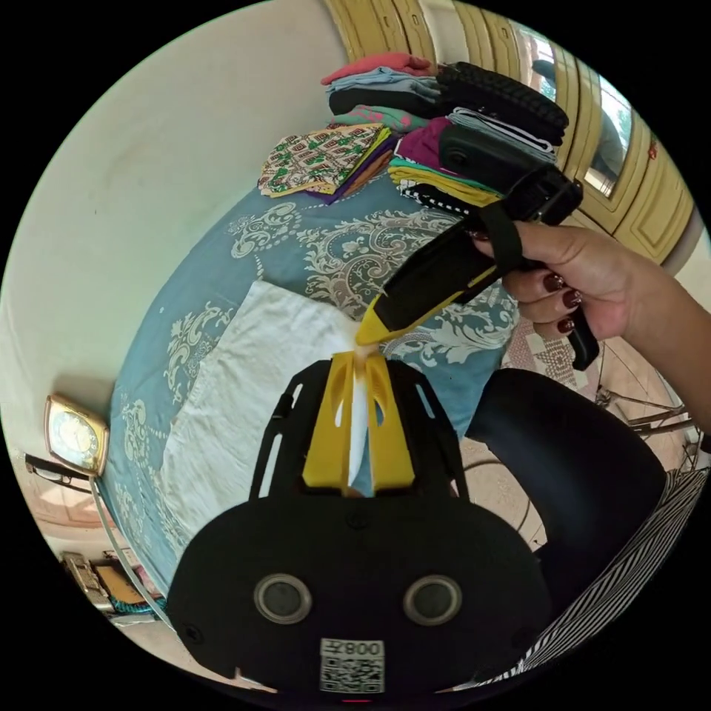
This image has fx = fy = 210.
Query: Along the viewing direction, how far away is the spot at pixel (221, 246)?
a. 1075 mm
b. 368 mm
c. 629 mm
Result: c
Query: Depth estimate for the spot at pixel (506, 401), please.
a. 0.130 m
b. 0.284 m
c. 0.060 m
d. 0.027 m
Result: b
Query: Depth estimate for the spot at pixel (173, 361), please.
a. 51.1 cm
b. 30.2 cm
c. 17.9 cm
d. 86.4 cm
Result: a
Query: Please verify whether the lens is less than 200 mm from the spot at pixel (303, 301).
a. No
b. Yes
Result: a
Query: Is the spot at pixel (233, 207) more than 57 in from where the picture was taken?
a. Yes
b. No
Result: b
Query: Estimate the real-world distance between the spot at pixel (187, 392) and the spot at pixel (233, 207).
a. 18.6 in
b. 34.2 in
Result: b
